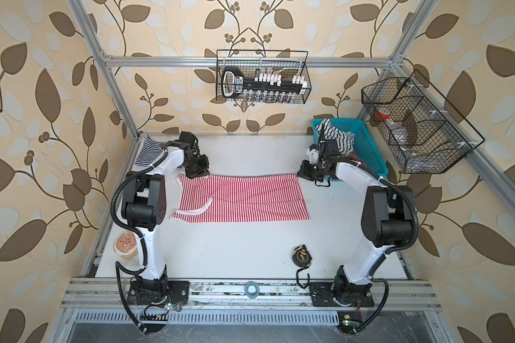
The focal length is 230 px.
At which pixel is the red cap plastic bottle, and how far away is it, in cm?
(397, 129), 71.5 cm
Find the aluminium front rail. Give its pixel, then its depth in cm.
(80, 294), 76.5 cm
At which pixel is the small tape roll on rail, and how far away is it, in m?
(252, 289), 0.766 m
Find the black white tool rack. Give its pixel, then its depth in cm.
(261, 87), 85.1 cm
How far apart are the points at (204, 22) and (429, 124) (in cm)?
84.7
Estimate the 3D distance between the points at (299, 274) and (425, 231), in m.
0.474
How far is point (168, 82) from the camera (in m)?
1.028
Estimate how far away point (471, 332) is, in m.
0.643
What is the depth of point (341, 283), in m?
0.667
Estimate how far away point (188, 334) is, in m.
0.689
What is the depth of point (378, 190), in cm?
51.3
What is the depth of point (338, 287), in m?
0.674
